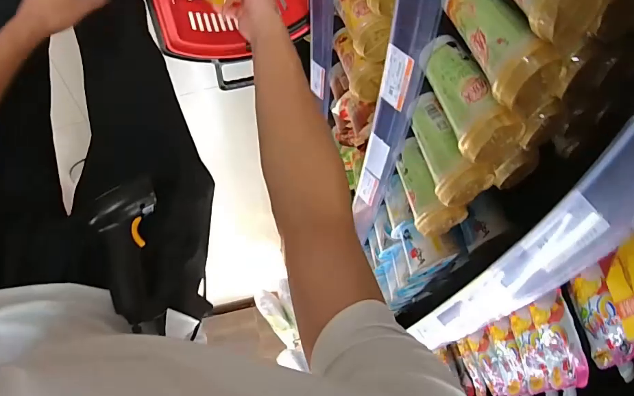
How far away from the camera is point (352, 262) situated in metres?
0.366

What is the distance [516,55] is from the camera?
326 millimetres

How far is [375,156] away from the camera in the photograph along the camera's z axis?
659 mm

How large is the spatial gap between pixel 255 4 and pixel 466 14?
0.263 meters

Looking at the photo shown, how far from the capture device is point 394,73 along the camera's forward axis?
1.651 ft

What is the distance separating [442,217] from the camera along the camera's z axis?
0.576 meters

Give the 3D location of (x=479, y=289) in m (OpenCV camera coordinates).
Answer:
(0.181, 0.102, 0.431)

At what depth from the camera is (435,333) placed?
54.5 centimetres

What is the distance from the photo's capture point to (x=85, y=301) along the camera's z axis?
377 mm

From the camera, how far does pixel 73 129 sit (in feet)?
2.595

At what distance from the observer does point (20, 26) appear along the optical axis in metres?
0.319

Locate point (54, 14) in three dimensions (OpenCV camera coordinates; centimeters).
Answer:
(-26.7, -18.9, 34.4)

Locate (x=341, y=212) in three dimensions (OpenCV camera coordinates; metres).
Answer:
(0.023, 0.014, 0.403)
